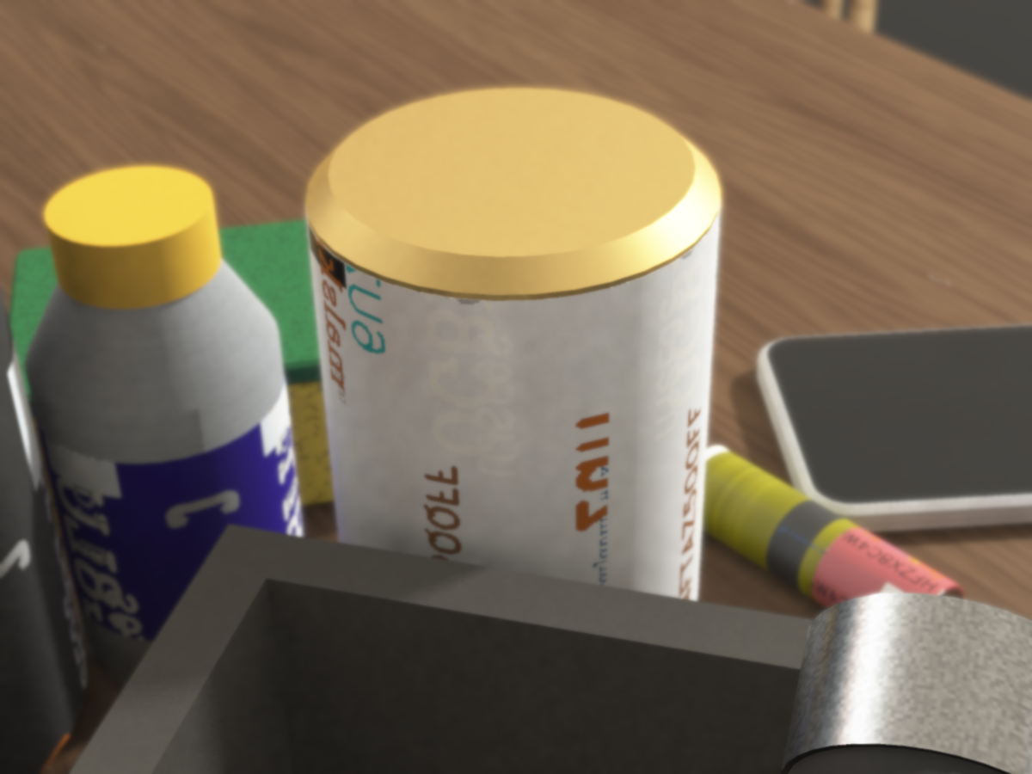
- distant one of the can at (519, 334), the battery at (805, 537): The battery
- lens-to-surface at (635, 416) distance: 257 mm
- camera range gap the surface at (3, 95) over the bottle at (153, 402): 281 mm
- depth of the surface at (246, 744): 255 mm
